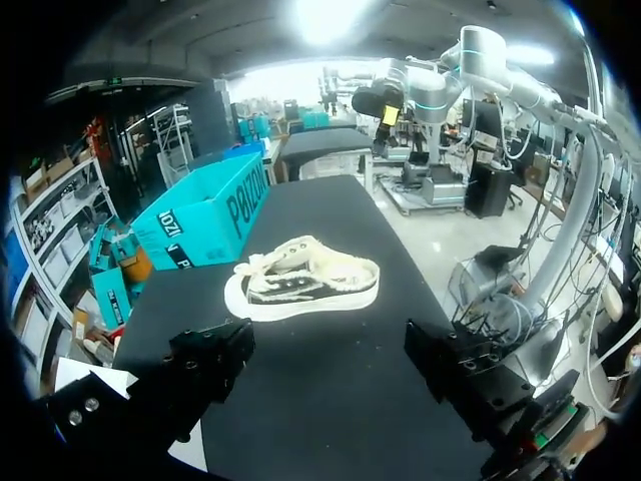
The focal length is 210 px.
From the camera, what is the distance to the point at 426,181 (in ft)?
6.02

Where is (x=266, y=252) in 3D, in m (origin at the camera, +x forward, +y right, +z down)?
(0.492, -0.141, 0.016)

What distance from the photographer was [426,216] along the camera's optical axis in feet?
6.24

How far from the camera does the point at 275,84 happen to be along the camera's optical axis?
2990 millimetres

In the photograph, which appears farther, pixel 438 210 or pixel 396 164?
pixel 396 164

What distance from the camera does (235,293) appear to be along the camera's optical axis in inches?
12.19

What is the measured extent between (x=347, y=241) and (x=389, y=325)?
241 millimetres

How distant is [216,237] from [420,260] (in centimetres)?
138.8

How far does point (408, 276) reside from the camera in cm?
39.4

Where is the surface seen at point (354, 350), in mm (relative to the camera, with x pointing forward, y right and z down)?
(284, 41, 155)

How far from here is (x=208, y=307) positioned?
0.36 m

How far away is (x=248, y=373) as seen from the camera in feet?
0.84

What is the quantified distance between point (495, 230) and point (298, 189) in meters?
1.99

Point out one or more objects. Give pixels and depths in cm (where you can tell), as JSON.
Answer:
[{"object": "shoebox", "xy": [206, 215], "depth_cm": 36.7}, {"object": "shoe", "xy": [305, 280]}]

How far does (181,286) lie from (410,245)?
5.084 feet

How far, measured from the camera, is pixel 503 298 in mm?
693

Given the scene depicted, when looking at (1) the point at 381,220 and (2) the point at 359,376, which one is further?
(1) the point at 381,220

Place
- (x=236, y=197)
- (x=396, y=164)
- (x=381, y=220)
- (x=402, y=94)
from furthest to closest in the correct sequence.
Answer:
(x=396, y=164), (x=381, y=220), (x=236, y=197), (x=402, y=94)
